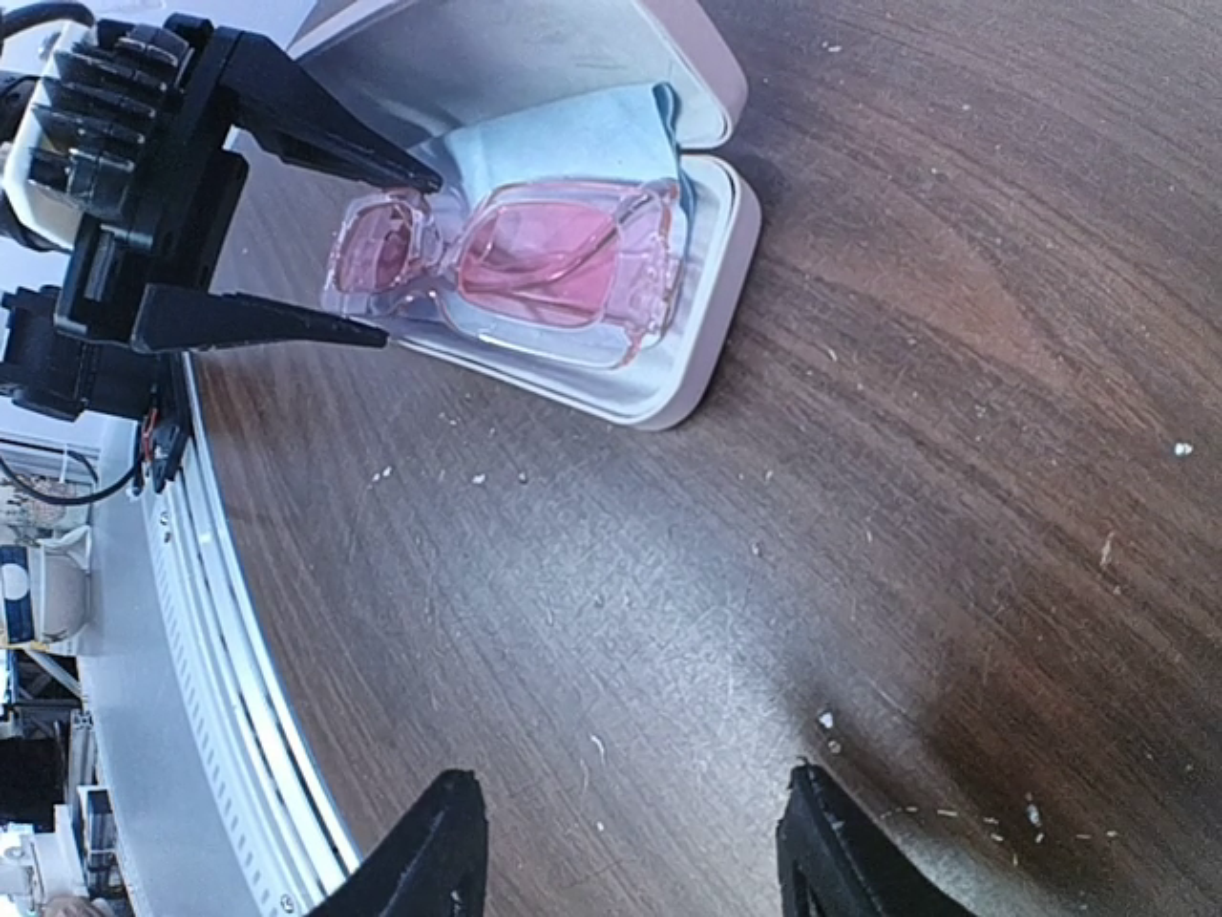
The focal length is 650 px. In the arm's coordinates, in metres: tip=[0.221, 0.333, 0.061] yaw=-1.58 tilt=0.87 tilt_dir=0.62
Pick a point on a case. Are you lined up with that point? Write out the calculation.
Case: pixel (650, 392)
Spot straight below the gripper: (759, 746)
Gap right in the picture ≈ -0.017 m
Gap up in the picture ≈ 0.081 m
Picture right, in the arm's axes = (cos(yaw), sin(yaw)) = (cos(-1.58), sin(-1.58)) = (-0.009, -1.000)
Picture up, in the arm's axes = (-sin(yaw), cos(yaw)) = (1.000, -0.009)
Move = gap right × picture right + gap up × picture up = -0.017 × (-0.009, -1.000) + 0.081 × (1.000, -0.009) = (0.081, 0.016) m
Goal = tip + move = (0.221, 0.333) + (0.081, 0.016) = (0.302, 0.349) m
Length of the move = √(0.081² + 0.016²) = 0.083 m
Lined up (within 0.02 m)? 0.083 ≥ 0.02, so no
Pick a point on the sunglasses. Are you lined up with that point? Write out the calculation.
Sunglasses: pixel (554, 258)
Spot straight below the gripper: (759, 746)
Gap right in the picture ≈ -0.042 m
Gap up in the picture ≈ 0.125 m
Picture right, in the arm's axes = (cos(yaw), sin(yaw)) = (cos(-1.58), sin(-1.58)) = (-0.009, -1.000)
Picture up, in the arm's axes = (-sin(yaw), cos(yaw)) = (1.000, -0.009)
Move = gap right × picture right + gap up × picture up = -0.042 × (-0.009, -1.000) + 0.125 × (1.000, -0.009) = (0.125, 0.041) m
Goal = tip + move = (0.221, 0.333) + (0.125, 0.041) = (0.346, 0.374) m
Length of the move = √(0.125² + 0.041²) = 0.132 m
Lined up (within 0.02 m)? 0.132 ≥ 0.02, so no
